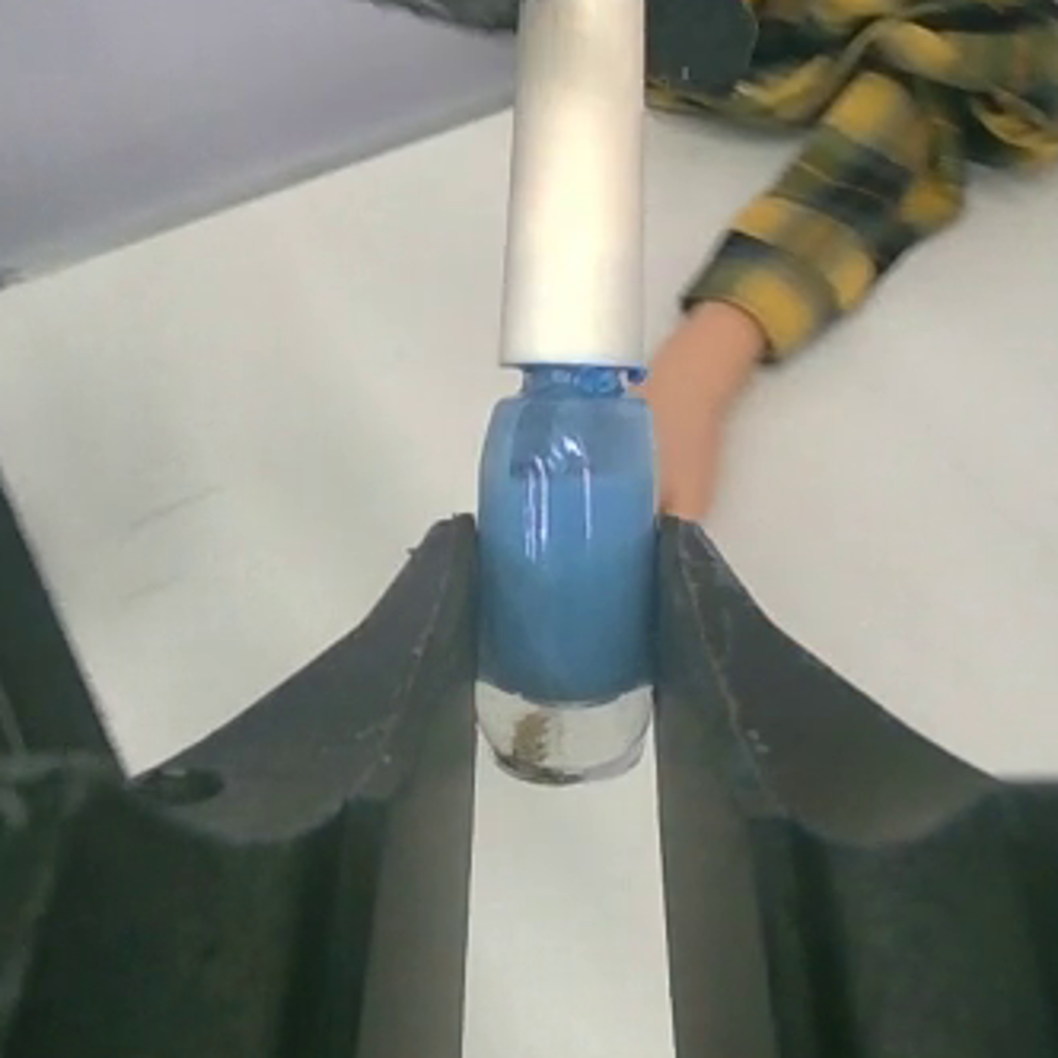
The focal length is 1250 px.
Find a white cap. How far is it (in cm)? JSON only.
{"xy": [581, 106], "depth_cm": 14.2}
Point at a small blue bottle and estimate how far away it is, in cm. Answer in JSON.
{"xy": [565, 473], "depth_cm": 13.4}
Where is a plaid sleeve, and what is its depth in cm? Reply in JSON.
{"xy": [919, 74], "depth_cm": 79.7}
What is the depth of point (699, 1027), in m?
0.091
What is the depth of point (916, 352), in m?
0.740
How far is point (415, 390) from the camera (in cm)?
70.6
